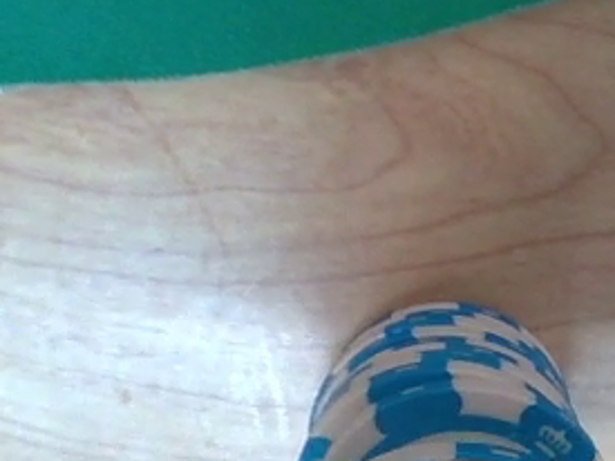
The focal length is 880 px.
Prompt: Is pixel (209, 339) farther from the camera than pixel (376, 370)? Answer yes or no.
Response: Yes

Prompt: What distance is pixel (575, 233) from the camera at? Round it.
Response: 0.13 meters

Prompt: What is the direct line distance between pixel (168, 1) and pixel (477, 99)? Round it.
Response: 0.05 meters

